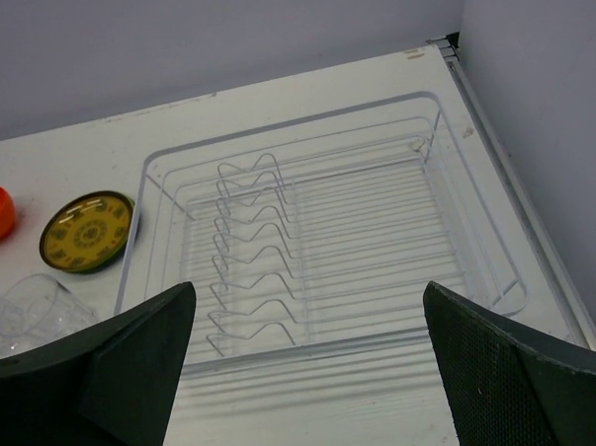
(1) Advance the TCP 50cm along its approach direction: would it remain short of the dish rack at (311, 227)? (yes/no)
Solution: no
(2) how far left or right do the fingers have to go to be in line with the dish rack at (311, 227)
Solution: In the left-right direction, the dish rack at (311, 227) is displaced from the claw by 0.5cm right.
